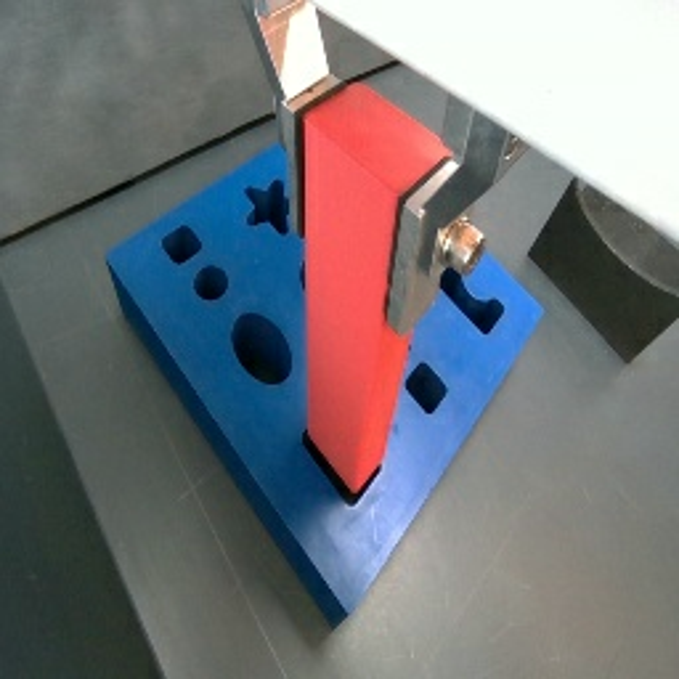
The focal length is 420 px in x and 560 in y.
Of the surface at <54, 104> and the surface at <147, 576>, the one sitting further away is the surface at <54, 104>.
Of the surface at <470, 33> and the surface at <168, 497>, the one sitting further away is the surface at <168, 497>.
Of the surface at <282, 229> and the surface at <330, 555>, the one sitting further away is the surface at <282, 229>.
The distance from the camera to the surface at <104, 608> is 8.5 inches.
